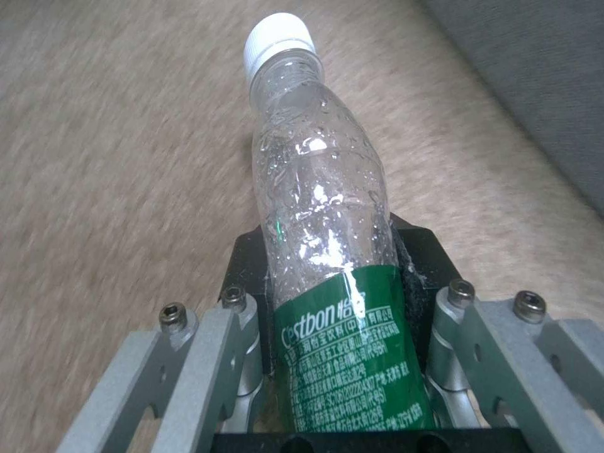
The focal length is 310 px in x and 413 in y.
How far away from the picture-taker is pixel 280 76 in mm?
135

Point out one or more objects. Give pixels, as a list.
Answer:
- bottle (328,251)

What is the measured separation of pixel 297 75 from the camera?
0.438 ft

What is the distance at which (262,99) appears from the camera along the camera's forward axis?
0.135 meters
